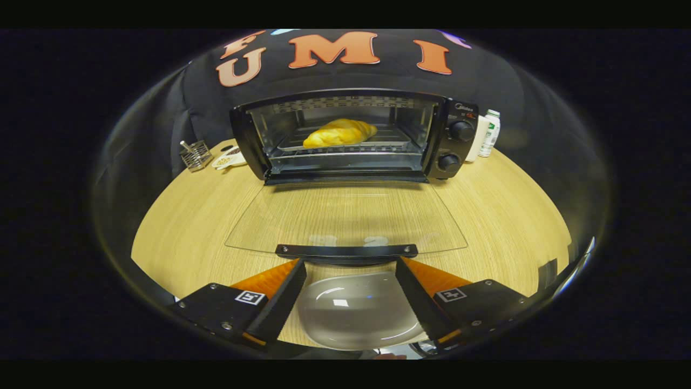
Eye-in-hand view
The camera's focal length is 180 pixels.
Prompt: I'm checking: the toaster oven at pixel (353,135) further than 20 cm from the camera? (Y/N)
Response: Y

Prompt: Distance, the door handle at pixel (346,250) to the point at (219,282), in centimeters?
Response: 19.6

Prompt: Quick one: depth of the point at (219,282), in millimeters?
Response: 172

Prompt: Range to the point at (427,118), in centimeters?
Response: 22.6

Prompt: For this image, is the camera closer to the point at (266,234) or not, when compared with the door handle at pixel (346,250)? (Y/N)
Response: N

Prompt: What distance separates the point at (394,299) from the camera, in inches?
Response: 6.2

